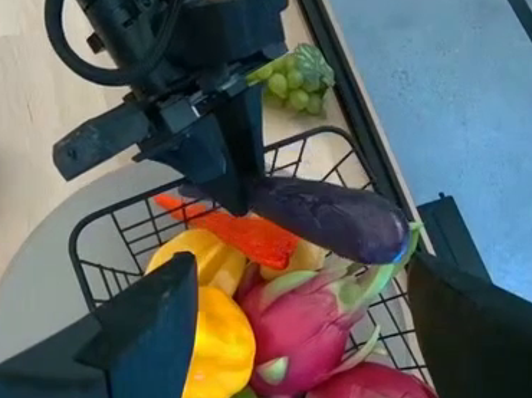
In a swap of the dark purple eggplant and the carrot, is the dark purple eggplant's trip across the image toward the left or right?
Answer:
left
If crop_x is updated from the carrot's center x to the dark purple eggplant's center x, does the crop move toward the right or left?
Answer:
right
